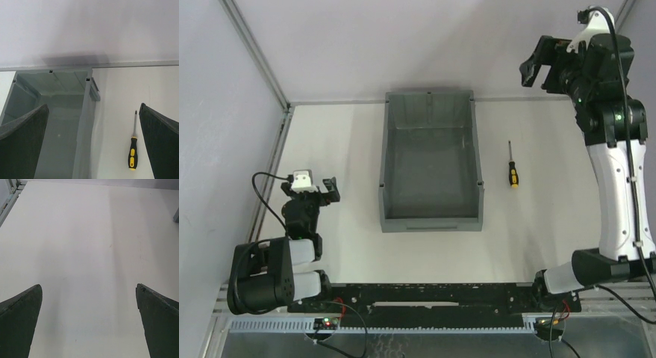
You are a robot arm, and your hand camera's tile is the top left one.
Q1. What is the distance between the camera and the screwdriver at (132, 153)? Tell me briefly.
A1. Somewhere near 51.5 cm.

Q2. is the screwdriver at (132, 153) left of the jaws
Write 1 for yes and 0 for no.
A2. 0

